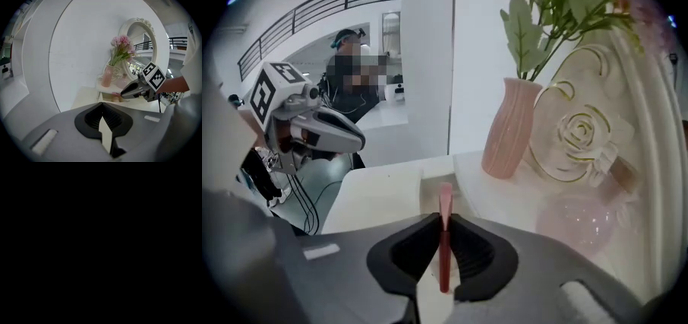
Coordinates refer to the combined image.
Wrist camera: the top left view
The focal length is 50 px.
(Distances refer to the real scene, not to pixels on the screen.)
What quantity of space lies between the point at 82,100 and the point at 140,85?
1.027 feet

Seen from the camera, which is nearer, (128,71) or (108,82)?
(108,82)

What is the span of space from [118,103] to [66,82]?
1.463 feet

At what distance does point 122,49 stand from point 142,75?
16.0 cm

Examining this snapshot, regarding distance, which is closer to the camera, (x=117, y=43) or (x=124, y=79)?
(x=117, y=43)

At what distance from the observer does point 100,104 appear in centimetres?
9.5

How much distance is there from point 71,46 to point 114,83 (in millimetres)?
454

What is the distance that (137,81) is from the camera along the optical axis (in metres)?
0.194

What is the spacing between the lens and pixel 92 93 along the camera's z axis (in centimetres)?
35.2

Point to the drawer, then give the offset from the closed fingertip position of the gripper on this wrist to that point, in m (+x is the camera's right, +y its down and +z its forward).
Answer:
[111,97], offset (0.055, 0.061, 0.188)

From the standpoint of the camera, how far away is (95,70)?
0.375 metres

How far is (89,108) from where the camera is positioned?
0.076 m

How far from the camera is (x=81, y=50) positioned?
0.311 metres

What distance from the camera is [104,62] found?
0.363 m

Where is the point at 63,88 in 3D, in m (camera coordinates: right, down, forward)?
(-0.386, 0.082, 0.394)

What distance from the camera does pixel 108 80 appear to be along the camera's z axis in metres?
0.279

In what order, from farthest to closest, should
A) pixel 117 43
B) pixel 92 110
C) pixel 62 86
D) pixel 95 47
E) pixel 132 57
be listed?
pixel 62 86 > pixel 95 47 > pixel 132 57 > pixel 117 43 > pixel 92 110

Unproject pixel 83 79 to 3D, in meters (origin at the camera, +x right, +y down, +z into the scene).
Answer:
(-0.155, -0.003, 0.389)
